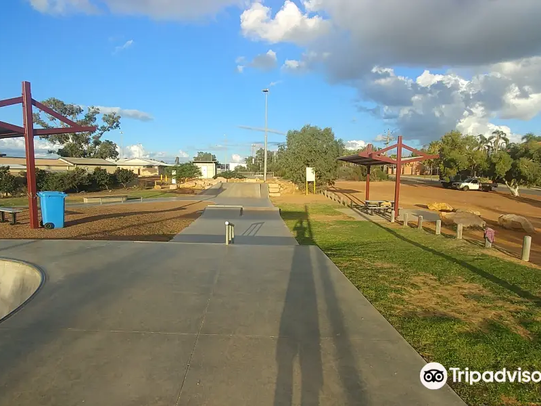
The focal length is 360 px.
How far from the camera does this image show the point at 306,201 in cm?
2701

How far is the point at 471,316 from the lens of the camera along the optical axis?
504 centimetres

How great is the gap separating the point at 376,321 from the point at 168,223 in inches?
416

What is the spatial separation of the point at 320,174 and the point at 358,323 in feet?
105

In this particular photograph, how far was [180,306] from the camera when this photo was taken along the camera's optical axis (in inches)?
194

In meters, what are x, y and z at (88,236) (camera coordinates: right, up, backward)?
(-5.25, -0.97, -10.38)

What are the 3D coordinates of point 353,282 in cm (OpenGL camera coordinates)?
(149, -143, -653)

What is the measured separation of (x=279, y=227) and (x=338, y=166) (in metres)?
26.9

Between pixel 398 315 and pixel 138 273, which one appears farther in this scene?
pixel 138 273

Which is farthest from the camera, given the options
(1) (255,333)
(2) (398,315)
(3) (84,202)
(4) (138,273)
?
(3) (84,202)

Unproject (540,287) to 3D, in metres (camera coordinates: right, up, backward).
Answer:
(4.91, -1.54, -6.62)

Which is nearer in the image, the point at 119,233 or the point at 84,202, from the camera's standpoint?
the point at 119,233

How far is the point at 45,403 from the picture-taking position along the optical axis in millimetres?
2842

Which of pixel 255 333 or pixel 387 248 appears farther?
pixel 387 248

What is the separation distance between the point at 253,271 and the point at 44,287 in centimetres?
340

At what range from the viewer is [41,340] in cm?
384

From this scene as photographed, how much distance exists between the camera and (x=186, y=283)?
591cm

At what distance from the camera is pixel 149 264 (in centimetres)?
703

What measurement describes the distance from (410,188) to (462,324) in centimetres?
4499

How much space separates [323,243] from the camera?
10.7 m

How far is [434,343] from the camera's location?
413 cm

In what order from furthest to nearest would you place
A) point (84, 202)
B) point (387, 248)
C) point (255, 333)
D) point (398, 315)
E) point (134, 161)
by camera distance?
point (134, 161), point (84, 202), point (387, 248), point (398, 315), point (255, 333)

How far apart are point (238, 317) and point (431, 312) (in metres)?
2.72
